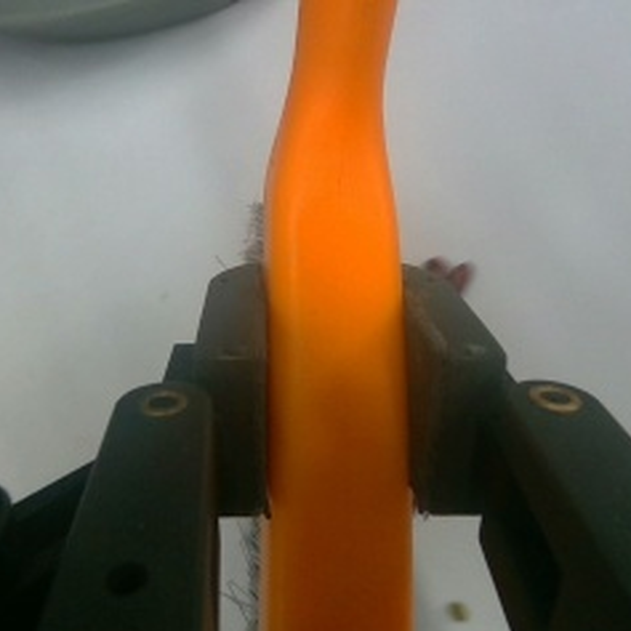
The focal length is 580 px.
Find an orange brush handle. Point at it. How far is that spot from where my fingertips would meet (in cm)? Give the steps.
Where the fingertips would meet: at (327, 352), depth ~ 11.2 cm
Orange brush handle: at (339, 528), depth ~ 8.0 cm
Ahead = object depth - fingertip depth = 8.0 - 11.2 = -3.2 cm
Right of the fingertips ~ -0.1 cm
Down from the fingertips ~ 2.2 cm
Total distance = sqrt(ahead**2 + right**2 + down**2) = sqrt((-3.2)**2 + (-0.1)**2 + 2.2**2) = 3.9 cm
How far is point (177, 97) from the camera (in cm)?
23.1
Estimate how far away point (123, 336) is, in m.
0.204
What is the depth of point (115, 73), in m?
0.238
